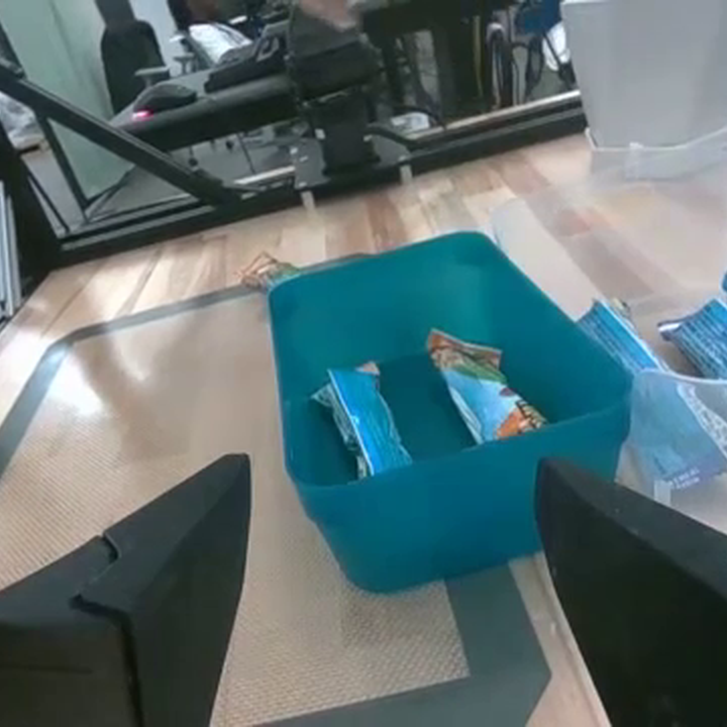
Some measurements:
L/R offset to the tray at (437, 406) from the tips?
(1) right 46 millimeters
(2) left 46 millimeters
1
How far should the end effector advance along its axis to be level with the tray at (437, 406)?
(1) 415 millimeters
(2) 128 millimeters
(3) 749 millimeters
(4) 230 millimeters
4
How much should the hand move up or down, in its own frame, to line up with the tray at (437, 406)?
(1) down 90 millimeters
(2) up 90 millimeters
1
